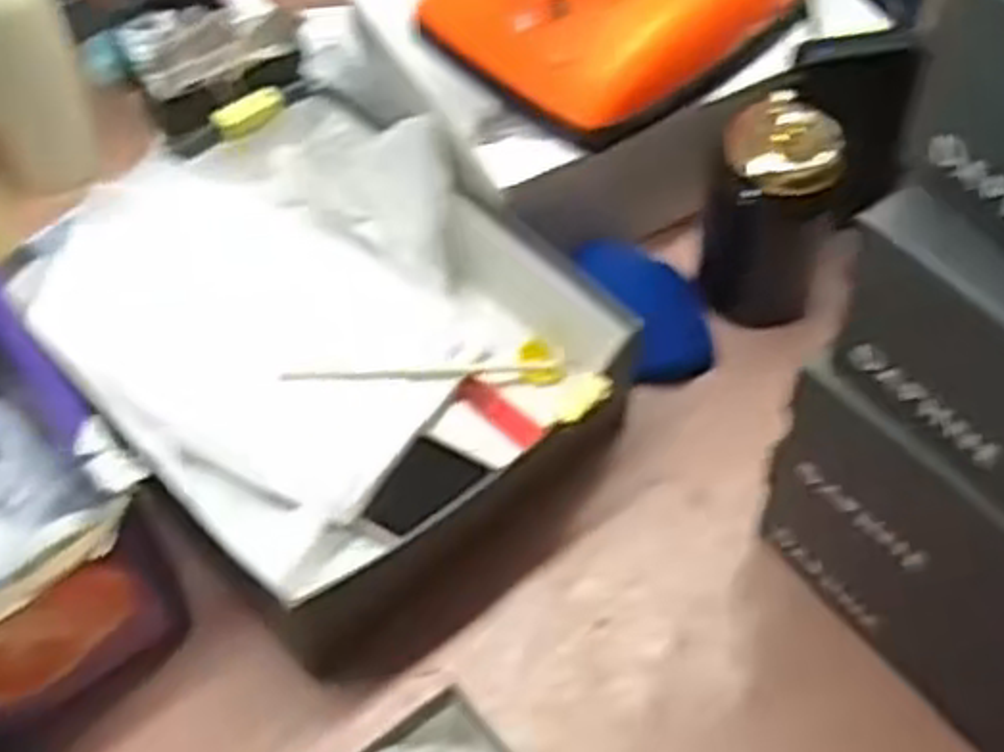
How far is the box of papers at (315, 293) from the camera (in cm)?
77.4
